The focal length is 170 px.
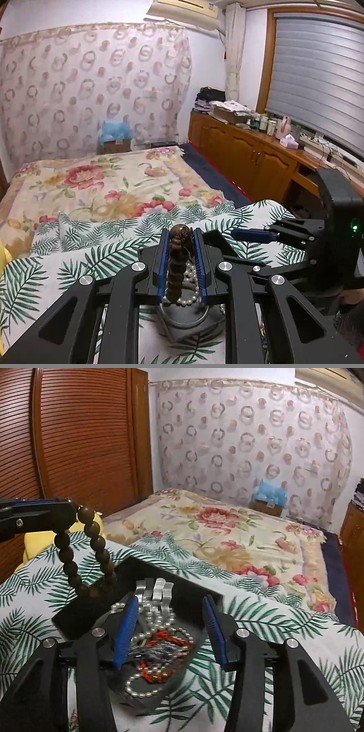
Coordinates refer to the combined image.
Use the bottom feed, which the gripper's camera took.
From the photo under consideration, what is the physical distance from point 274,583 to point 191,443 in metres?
1.81

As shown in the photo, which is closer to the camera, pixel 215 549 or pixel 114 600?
pixel 114 600

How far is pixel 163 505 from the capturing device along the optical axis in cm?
115.9

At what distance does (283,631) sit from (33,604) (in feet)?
1.24

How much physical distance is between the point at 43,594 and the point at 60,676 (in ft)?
0.83

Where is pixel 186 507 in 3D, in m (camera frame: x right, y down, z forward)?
(0.030, -0.292, 1.173)

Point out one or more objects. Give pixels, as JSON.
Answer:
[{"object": "bracelet", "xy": [87, 558]}, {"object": "palm-leaf cloth", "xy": [17, 620]}, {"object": "white pearl strand", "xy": [143, 684]}]

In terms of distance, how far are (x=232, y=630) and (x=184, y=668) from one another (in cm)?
7.4

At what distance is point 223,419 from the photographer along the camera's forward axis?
4.723 ft

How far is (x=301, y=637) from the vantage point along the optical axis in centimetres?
16.1

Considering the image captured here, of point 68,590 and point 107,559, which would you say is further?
point 68,590

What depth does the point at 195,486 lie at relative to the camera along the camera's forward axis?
80.42 inches

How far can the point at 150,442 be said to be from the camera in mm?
1873

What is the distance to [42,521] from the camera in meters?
0.08

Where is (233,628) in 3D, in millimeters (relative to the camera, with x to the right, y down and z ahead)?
(27, 41, 81)

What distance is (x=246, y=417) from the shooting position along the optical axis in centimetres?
132.8

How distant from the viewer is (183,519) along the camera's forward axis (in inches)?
41.10

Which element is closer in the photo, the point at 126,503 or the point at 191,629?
the point at 191,629
